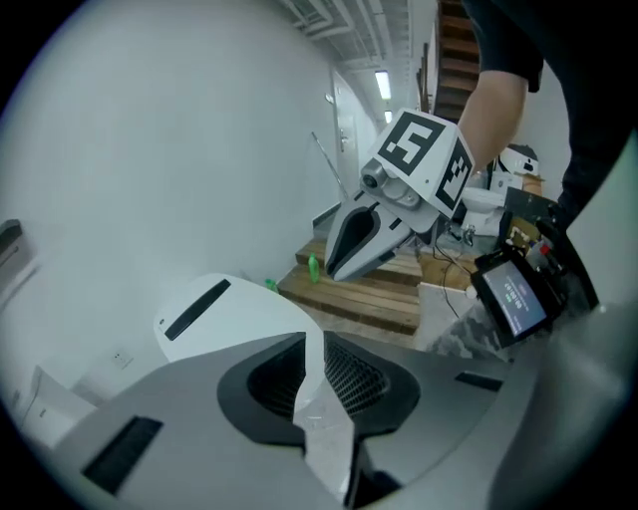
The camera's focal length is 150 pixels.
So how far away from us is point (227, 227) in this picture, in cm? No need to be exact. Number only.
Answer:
72
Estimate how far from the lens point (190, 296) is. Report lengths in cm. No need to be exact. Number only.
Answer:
46
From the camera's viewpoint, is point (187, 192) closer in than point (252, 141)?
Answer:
Yes
